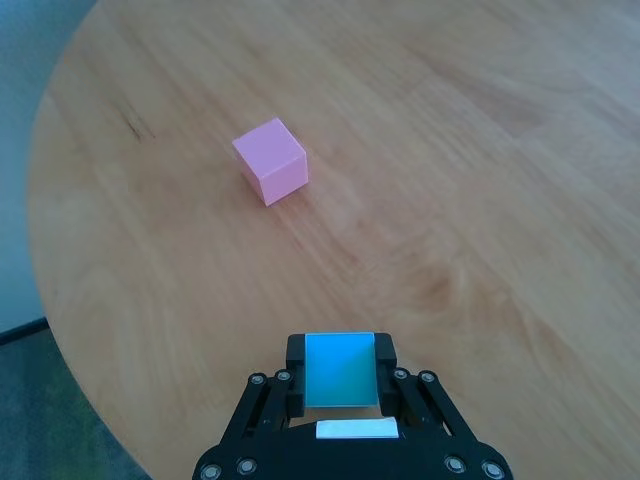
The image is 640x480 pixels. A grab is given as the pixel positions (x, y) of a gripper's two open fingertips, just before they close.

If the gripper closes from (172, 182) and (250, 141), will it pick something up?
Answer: No

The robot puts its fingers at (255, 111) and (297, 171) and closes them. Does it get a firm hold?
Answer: No

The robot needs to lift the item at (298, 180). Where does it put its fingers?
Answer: [[234, 194], [310, 151]]

